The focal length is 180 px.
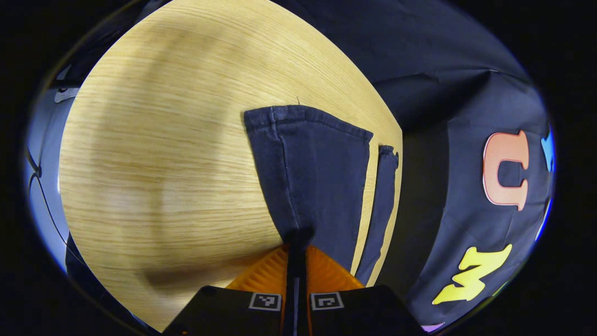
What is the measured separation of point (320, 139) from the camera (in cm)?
15.8

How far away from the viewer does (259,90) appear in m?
0.113

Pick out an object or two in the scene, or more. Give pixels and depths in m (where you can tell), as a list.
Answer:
- worktop [166, 154]: 0.073 m
- jeans [315, 176]

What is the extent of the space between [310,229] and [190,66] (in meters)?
0.169

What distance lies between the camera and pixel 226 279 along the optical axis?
99 mm

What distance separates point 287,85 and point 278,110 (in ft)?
0.109

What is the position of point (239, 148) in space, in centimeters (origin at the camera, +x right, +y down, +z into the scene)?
(-3.7, -1.4, 10.7)

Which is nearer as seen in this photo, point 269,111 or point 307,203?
point 269,111

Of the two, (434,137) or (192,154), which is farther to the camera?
(434,137)

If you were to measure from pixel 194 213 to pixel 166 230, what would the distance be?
0.073 feet

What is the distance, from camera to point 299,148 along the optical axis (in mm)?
134

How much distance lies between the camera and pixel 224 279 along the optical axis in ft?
0.320

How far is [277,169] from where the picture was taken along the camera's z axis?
12.4cm

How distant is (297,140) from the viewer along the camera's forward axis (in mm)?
133

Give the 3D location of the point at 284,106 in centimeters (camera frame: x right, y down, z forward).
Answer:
(-1.0, -5.2, 12.3)

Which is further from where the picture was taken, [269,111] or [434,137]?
[434,137]

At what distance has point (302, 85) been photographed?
144mm

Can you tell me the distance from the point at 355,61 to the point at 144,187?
2.269 ft
